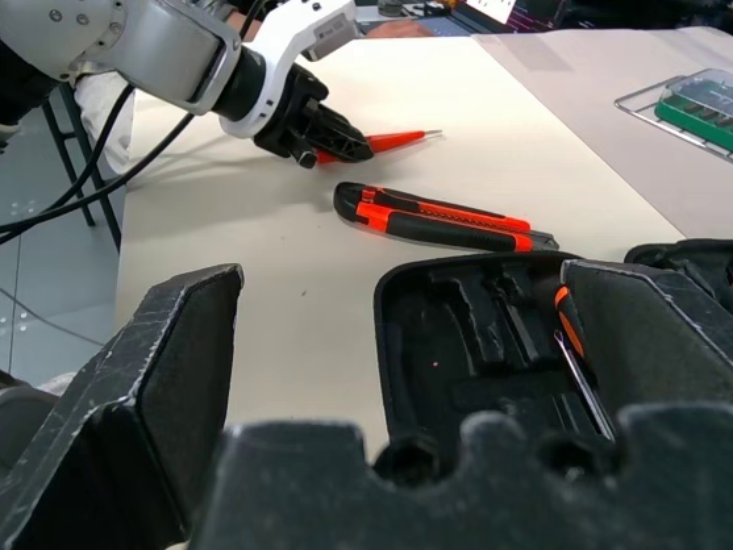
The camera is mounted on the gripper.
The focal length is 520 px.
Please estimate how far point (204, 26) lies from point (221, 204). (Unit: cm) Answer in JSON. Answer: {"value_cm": 12.6}
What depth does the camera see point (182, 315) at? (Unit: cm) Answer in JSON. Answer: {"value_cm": 7.1}
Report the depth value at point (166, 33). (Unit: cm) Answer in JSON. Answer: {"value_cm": 28.5}
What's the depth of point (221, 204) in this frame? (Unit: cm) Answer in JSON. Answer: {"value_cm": 38.2}
